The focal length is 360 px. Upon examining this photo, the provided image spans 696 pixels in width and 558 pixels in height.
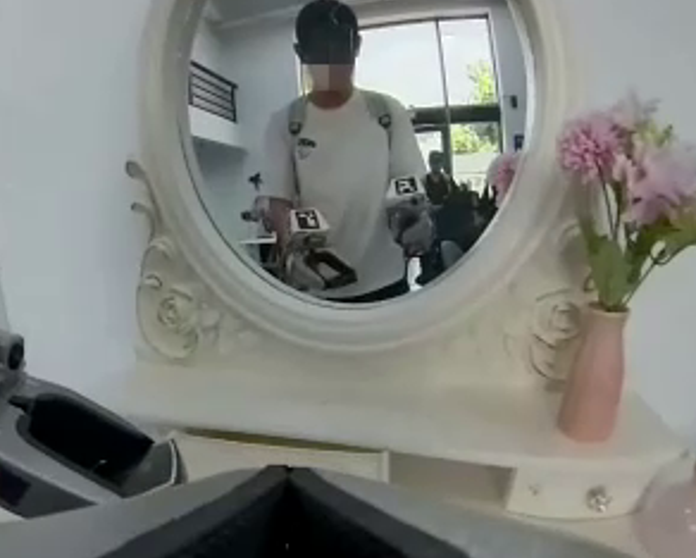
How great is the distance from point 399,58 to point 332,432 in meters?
0.438

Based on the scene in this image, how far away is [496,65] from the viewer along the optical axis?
0.387m

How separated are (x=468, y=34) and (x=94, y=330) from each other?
75.2cm

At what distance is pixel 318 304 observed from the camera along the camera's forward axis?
455 millimetres

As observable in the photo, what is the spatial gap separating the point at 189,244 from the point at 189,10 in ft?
1.093

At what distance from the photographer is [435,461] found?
400 mm

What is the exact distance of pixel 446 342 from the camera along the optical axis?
16.80 inches

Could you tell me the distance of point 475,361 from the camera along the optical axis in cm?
42.5

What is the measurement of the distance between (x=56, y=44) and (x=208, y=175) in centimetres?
43.5

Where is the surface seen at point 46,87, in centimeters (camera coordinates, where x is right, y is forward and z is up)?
(-54.2, 48.5, 37.0)

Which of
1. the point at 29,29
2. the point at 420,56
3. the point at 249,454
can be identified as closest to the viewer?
the point at 249,454

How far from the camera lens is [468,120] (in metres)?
0.411

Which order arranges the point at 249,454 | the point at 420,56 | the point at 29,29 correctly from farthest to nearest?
the point at 29,29, the point at 420,56, the point at 249,454

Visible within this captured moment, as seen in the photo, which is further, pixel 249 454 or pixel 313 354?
pixel 313 354

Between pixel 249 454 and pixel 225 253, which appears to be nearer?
pixel 249 454

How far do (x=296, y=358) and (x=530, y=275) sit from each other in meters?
0.301

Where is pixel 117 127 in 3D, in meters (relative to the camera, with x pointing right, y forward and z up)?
(-0.344, 0.462, 0.239)

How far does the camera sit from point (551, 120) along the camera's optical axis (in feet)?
1.158

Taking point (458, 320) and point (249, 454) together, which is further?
point (458, 320)

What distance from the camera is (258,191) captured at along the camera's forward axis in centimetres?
46.7

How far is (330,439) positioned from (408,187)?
1.004ft

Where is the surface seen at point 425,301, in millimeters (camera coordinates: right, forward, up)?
(92, 428, -26)

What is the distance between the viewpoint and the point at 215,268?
0.452 m
